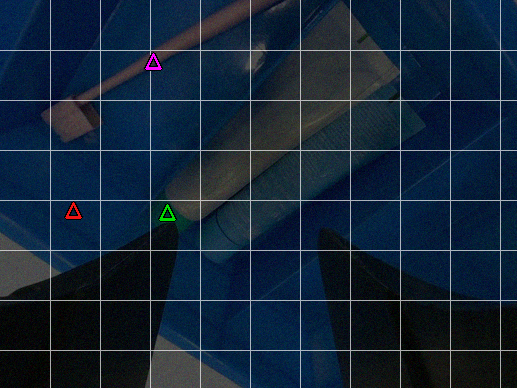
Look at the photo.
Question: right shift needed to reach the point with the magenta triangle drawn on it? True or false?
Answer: False

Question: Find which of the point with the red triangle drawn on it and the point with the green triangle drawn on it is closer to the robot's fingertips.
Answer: The point with the green triangle drawn on it

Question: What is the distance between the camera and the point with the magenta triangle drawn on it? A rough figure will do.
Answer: 17 cm

